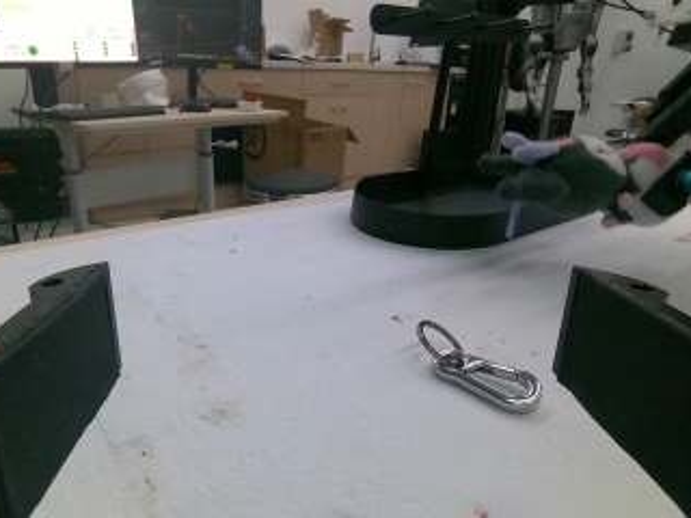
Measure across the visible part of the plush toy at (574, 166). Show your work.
Physical size ≈ 5.3 cm
Edge pixels: (569, 215), (577, 138)
Size in the image = √((577 − 569)² + (215 − 138)²) = 77 px
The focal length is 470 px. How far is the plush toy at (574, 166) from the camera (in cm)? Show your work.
Depth = focal length × physical size / size in the image = 470 × 5.3 / 77 = 32.4 cm
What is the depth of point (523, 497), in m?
0.16
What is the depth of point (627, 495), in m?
0.16
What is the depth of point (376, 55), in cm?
333.2
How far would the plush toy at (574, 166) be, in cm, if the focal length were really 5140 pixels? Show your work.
Depth = focal length × physical size / size in the image = 5140 × 5.3 / 77 = 353.8 cm
